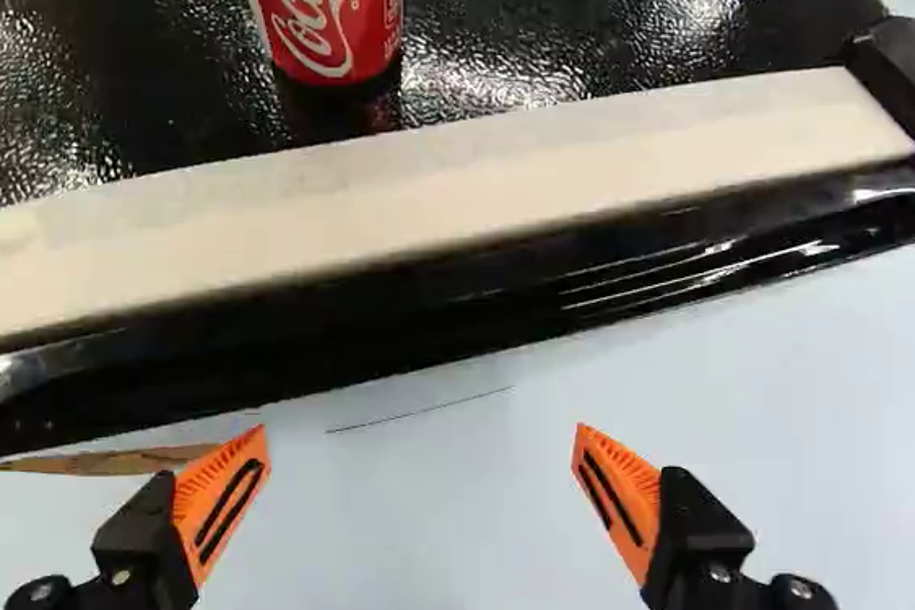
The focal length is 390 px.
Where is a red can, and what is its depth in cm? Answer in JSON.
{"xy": [329, 12], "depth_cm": 13.1}
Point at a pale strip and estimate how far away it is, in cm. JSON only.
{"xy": [371, 213], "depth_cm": 14.8}
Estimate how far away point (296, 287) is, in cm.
14.5
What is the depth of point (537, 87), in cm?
16.7
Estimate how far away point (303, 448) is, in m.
0.888
